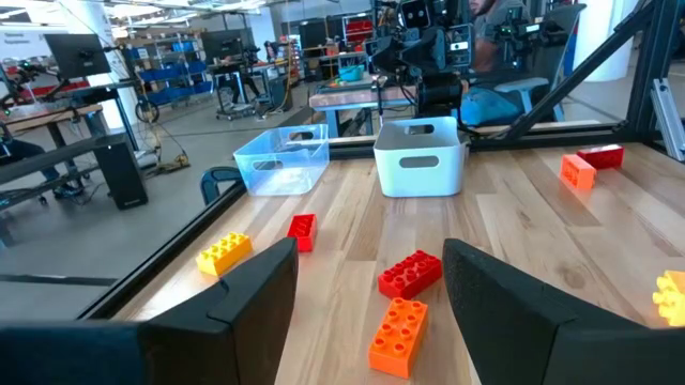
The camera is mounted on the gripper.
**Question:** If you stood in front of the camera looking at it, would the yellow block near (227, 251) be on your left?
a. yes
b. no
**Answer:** b

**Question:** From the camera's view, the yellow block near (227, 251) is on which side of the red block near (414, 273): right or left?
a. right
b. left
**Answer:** b

